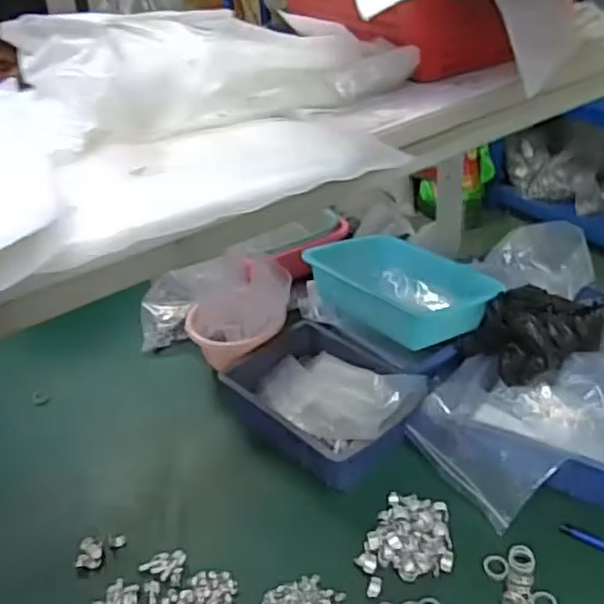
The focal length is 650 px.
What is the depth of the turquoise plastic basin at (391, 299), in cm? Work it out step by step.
Endpoints: (313, 247), (475, 328)
Real size ≈ 27.3 cm
Size in pixels = √((475 - 313)² + (328 - 247)²) = 181 px
Distance = focal length · real size / size in pixels = 650 · 27.3 / 181 = 98.0 cm
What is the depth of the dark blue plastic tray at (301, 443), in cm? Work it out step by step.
Endpoints: (249, 355), (392, 450)
Real size ≈ 23.4 cm
Size in pixels = √((392 - 249)² + (450 - 355)²) = 172 px
Distance = focal length · real size / size in pixels = 650 · 23.4 / 172 = 88.4 cm
